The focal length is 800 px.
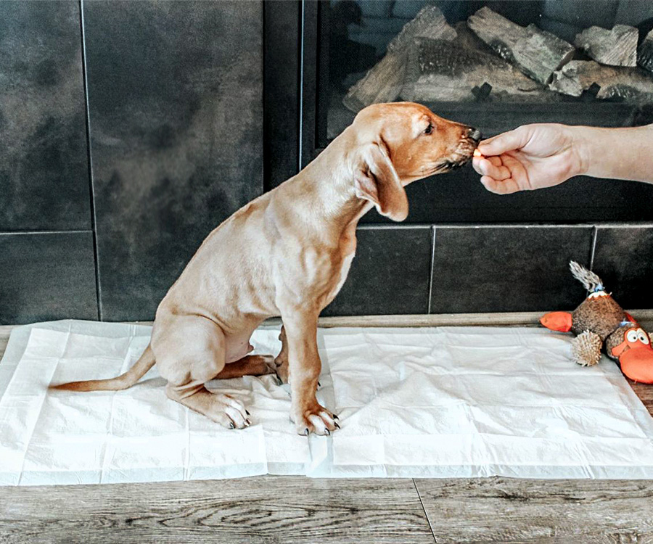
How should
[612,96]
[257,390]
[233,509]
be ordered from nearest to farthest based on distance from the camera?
[233,509] → [257,390] → [612,96]

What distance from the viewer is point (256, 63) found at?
2561 mm

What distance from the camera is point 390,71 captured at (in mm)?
2686

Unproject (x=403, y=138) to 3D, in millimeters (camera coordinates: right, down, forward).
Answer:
(186, -324, 1938)

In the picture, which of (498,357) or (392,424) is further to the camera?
(498,357)

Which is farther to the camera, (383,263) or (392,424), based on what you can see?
(383,263)

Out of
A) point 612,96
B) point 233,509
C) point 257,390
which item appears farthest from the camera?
point 612,96

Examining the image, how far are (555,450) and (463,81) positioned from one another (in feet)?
4.27

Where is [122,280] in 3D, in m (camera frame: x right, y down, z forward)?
(-0.71, 0.03, 2.75)

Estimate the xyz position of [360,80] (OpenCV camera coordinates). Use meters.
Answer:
(0.12, -0.65, 2.68)

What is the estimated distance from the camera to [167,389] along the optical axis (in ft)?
7.31

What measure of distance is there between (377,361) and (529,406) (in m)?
0.50

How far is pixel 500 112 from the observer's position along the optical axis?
9.04 ft

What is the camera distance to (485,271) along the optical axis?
2916 millimetres

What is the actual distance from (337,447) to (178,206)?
3.38 ft

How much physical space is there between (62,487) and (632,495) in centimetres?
138

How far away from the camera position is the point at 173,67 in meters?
2.54

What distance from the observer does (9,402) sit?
87.4 inches

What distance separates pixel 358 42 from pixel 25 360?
4.83ft

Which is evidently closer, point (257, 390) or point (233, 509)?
point (233, 509)

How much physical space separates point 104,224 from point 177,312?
2.09 ft

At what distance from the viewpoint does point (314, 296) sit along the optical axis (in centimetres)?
209

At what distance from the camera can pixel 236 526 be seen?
181 centimetres
